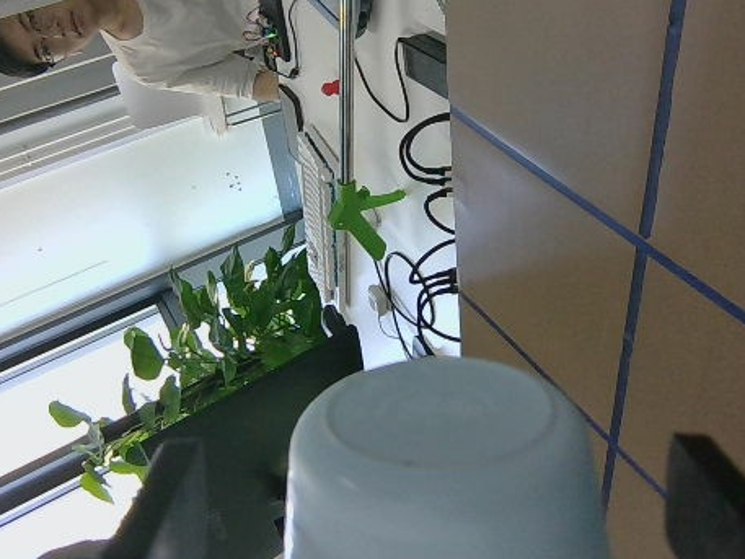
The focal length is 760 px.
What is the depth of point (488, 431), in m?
0.135
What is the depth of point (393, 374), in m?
0.154
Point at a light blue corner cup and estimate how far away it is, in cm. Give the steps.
Position in the image: (449, 465)
Endpoints: (290, 464), (592, 464)
Span in pixels = 592 - 290 = 302 px
True span ~ 5.5 cm
Depth = focal length * true span / span in pixels = 760 * 5.5 / 302 = 13.8 cm
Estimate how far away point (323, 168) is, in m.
1.274
